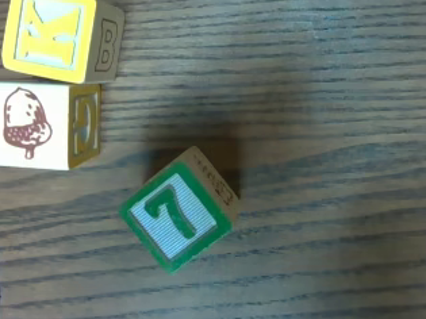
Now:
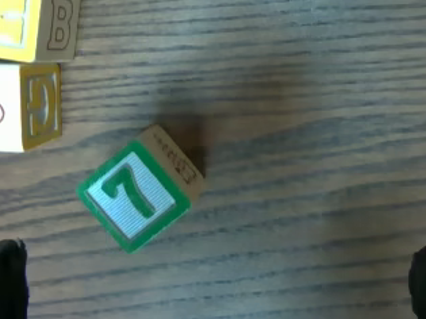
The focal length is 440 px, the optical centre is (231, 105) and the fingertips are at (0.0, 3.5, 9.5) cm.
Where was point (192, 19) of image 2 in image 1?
[232, 44]
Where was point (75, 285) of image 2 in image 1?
[105, 303]
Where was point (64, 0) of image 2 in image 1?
[111, 24]
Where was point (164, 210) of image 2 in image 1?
[205, 231]
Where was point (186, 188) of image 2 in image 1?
[226, 210]
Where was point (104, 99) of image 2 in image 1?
[143, 119]
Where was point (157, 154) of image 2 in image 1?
[199, 176]
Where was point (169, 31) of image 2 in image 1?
[209, 55]
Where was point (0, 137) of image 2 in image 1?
[47, 155]
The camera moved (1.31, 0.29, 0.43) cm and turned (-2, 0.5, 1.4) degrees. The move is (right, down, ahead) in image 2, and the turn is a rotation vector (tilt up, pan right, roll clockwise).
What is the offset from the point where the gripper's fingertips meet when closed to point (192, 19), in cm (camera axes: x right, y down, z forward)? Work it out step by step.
In image 1: (232, 44)
Lens distortion: small
Corrected for the turn = (232, 44) rotated by (2, -0.5, -1.4) degrees = (226, 28)
Parallax in x = 226 − 192 = 34 px
Pixels from centre = 226 − 231 = -5 px
Depth = (focal length × move right − pixels from centre × move ahead) / parallax = (440 × 1.31 − (-5) × 0.43) / 34 = (576.4 − (-2.15)) / 34 = 578.55 / 34 = 17.0 cm
Right of the camera = (x − centre x) × depth / focal length = (192 − 231) × 17.0 / 440 = -1.5 cm
Down from the camera = (y − centre y) × depth / focal length = (19 − 105) × 17.0 / 440 = -3.3 cm
From the fingertips = (right, down, depth) − fingertips = (-1.5, -3.3, 17.0) − (0.0, 3.5, 9.5) = (-1.5, -6.8, 7.5) cm
If I closed now, would that point be between the fingertips? no
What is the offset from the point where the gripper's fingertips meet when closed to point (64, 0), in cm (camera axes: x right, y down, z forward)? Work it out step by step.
In image 1: (111, 24)
Lens distortion: small
Corrected for the turn = (111, 24) rotated by (2, -0.5, -1.4) degrees = (104, 11)
Parallax in x = 104 − 64 = 40 px
Pixels from centre = 104 − 231 = -127 px
Depth = (focal length × move right − pixels from centre × move ahead) / parallax = (440 × 1.31 − (-127) × 0.43) / 40 = (576.4 − (-54.61)) / 40 = 631.01 / 40 = 15.8 cm
Right of the camera = (x − centre x) × depth / focal length = (64 − 231) × 15.8 / 440 = -6.0 cm
Down from the camera = (y − centre y) × depth / focal length = (0 − 105) × 15.8 / 440 = -3.8 cm
From the fingertips = (right, down, depth) − fingertips = (-6.0, -3.8, 15.8) − (0.0, 3.5, 9.5) = (-6.0, -7.3, 6.3) cm
If I closed now, would that point be between the fingertips? no
